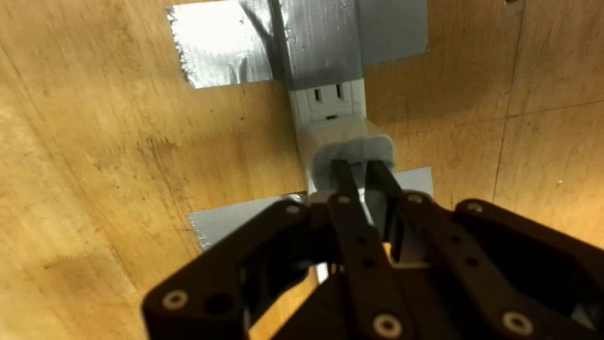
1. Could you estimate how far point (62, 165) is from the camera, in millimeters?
It's about 233 millimeters away.
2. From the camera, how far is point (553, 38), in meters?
Estimated at 0.224 meters.
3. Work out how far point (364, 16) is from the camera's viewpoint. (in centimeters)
I'd say 20.7 centimeters.
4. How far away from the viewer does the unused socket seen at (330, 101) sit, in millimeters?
That's 203 millimeters.
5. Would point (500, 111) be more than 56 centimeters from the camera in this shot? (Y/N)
N
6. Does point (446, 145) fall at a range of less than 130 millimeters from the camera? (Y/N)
N
